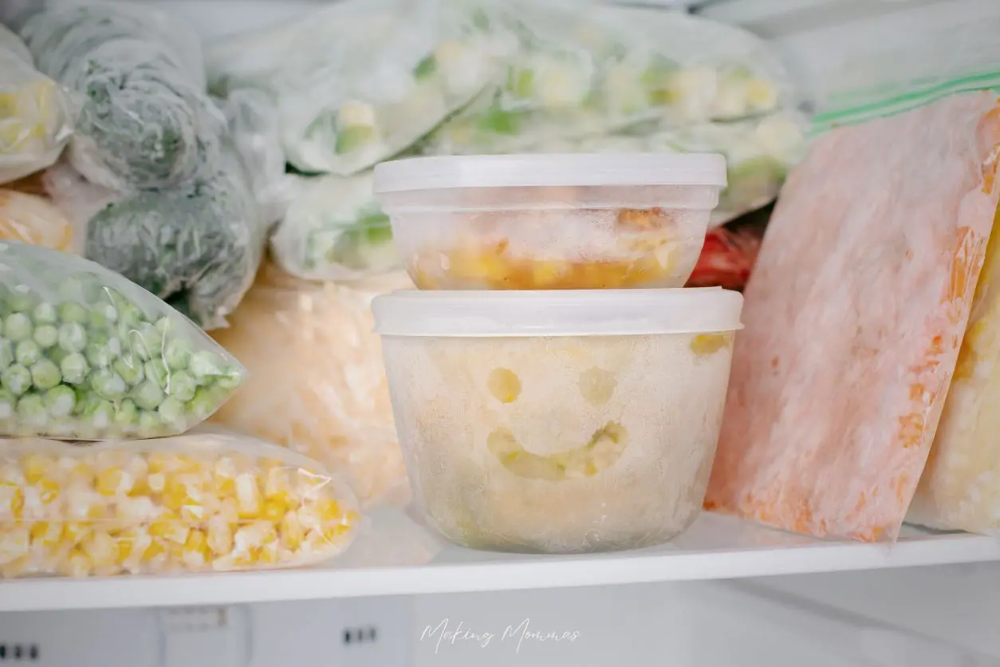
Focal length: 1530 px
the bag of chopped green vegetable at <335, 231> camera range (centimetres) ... 57.2
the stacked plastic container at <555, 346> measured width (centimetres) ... 11.8
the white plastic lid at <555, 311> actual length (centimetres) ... 12.0
